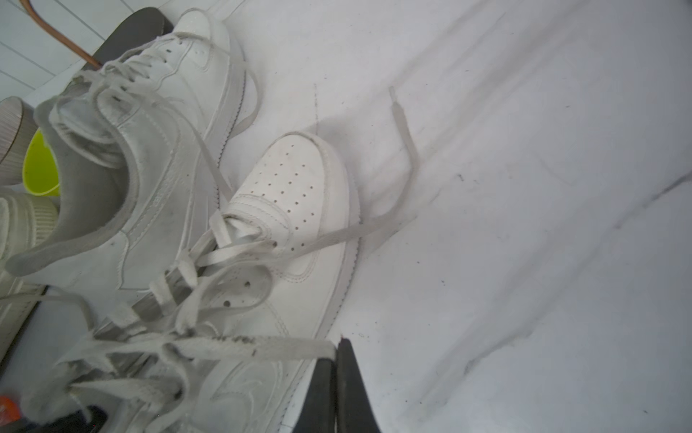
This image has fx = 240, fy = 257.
Camera-to-spot at [349, 80] range? In millimetres, please. Reply in plain English. -> Seen from the camera, the spot at [349, 80] lies at a depth of 242 millimetres.
Where along the depth axis is the spot at [302, 274], counting from the camera? In millimetres, please. Reply in plain English. -> The distance from the camera to the spot at [302, 274] is 162 millimetres.
camera to the spot at [233, 171] distance pls
In millimetres, please. Reply in plain English. -> As far as I can tell, the spot at [233, 171] is 257 millimetres from the camera.
Along the viewing direction, how far away is the spot at [369, 367]? In millimetres, please. Reply in plain English. -> The spot at [369, 367] is at a depth of 174 millimetres.
I'd like the distance from the camera to the spot at [137, 93]. In millimetres, please. Reply in plain English. -> The distance from the camera to the spot at [137, 93] is 176 millimetres.
How far from the camera would you say the spot at [616, 195] is? In millimetres, please. Reply in plain English. -> The estimated depth of the spot at [616, 195] from the camera is 156 millimetres.
Give the depth of the spot at [163, 211] relative to the camera. In millimetres, please. Reply in plain English. -> The spot at [163, 211] has a depth from the camera of 185 millimetres.
